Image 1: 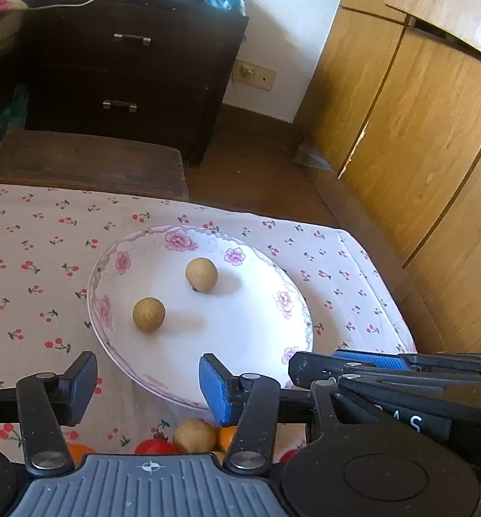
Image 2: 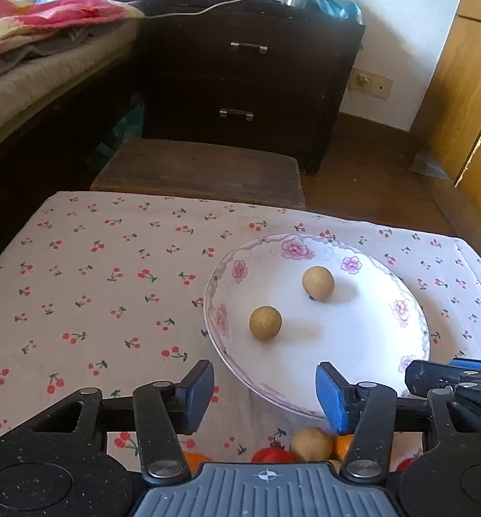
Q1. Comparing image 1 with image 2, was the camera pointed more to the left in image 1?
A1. no

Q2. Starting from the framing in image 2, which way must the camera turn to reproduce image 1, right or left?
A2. right

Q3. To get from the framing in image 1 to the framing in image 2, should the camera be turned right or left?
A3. left

